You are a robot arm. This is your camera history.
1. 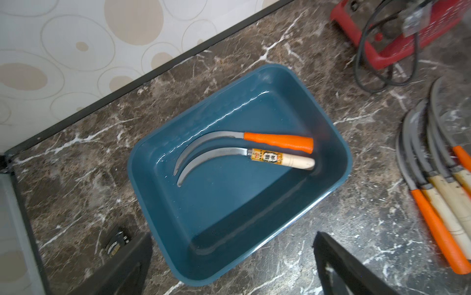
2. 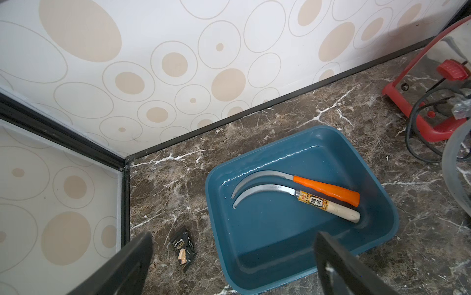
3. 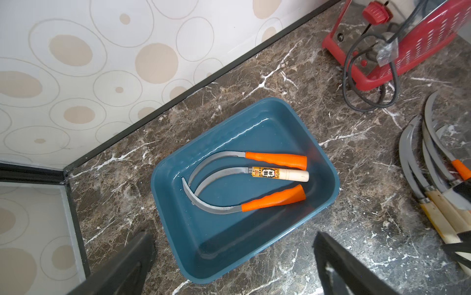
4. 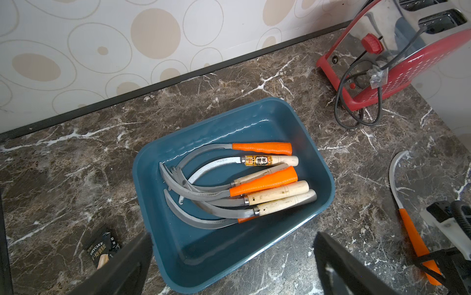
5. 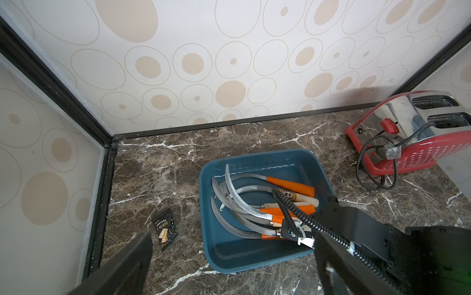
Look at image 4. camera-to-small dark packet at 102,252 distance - 29.1cm
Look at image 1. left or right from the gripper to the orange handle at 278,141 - right
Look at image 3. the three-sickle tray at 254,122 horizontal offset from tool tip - right 5.5cm
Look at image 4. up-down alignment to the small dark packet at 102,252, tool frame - down 20.0cm
